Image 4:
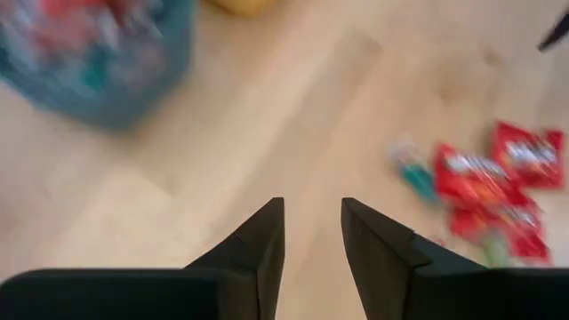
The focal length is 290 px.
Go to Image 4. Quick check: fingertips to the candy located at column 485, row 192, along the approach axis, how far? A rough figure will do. 14 centimetres
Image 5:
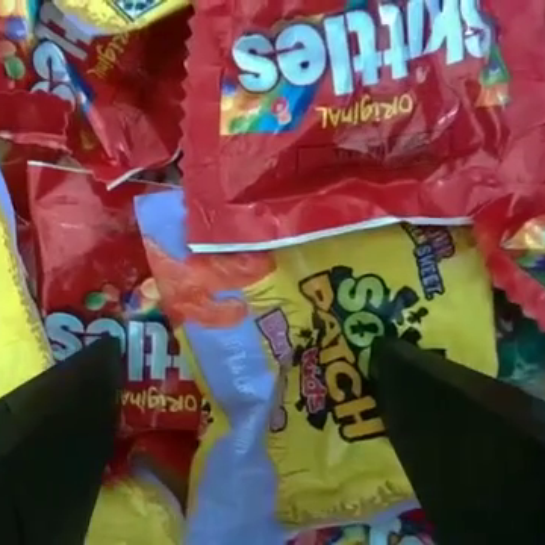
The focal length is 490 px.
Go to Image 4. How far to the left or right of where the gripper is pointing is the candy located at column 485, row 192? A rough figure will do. right 17 centimetres
